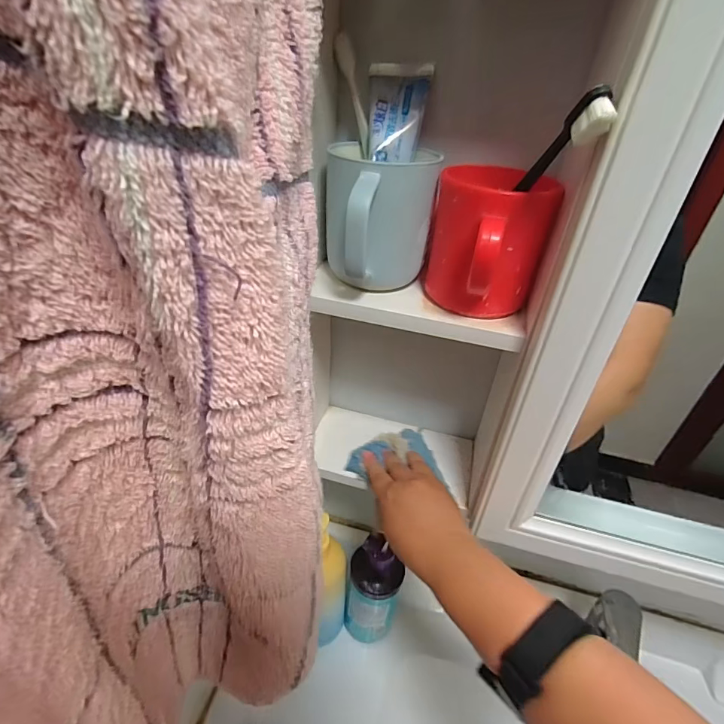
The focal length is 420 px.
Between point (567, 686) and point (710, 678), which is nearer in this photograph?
point (567, 686)

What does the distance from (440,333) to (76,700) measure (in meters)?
0.286

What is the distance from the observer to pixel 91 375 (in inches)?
4.57

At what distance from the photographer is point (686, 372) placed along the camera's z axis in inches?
62.71

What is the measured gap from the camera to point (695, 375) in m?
1.567

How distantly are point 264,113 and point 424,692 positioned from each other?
0.686m

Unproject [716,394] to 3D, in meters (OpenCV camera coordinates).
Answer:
(1.291, 0.119, 1.535)

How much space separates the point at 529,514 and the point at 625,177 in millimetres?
290

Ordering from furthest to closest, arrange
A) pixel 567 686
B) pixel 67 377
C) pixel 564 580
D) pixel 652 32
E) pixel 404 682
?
pixel 564 580
pixel 404 682
pixel 567 686
pixel 652 32
pixel 67 377

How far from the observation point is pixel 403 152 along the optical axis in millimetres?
333

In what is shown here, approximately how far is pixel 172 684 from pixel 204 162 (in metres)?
0.254

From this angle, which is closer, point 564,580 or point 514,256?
point 514,256

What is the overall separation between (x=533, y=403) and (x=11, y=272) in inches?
12.17

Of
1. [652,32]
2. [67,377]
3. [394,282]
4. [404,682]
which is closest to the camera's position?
[67,377]

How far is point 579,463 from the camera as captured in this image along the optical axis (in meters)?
0.886

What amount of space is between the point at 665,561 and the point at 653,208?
31.1 cm

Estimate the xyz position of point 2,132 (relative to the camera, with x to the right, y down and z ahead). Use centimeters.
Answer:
(-6.9, -4.4, 8.1)

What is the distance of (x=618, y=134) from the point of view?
215mm

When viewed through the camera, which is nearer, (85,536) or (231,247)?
(231,247)

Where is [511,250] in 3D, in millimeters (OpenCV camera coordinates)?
(105, -79, 297)

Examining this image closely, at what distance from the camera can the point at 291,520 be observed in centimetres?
14.8

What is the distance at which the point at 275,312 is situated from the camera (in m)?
0.101

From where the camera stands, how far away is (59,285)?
0.330ft
